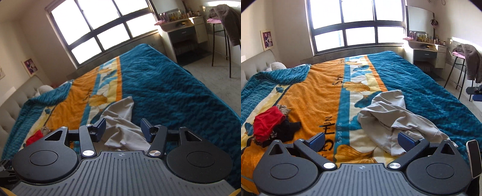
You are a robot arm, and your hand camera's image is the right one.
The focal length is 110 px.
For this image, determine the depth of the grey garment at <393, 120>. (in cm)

Approximately 45.9cm.

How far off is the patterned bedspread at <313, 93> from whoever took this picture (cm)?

That's 81.6cm.

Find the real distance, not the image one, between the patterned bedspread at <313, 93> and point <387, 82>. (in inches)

Estimated: 22.3in.

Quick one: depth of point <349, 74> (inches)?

I'd say 39.7in.

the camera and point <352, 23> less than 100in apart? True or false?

True

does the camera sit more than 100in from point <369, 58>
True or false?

False

